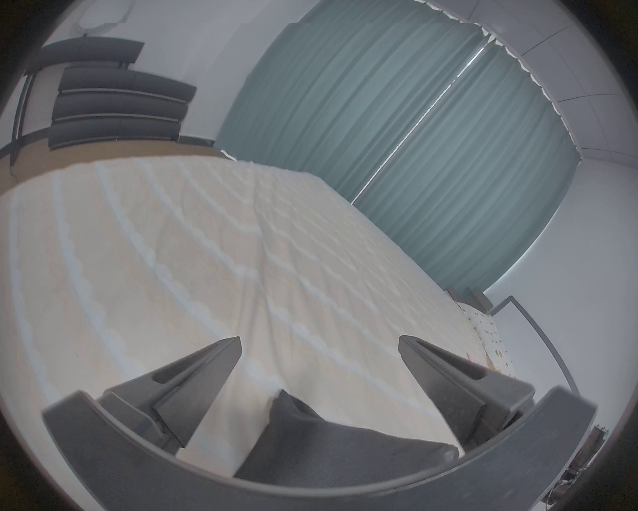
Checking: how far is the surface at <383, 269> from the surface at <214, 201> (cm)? 51 cm.
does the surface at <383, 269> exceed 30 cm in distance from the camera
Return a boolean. True
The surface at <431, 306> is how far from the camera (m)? 0.63 m.
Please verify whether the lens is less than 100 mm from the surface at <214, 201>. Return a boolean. False
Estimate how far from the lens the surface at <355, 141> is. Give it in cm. 128 cm.
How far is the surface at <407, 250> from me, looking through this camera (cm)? 151 cm.
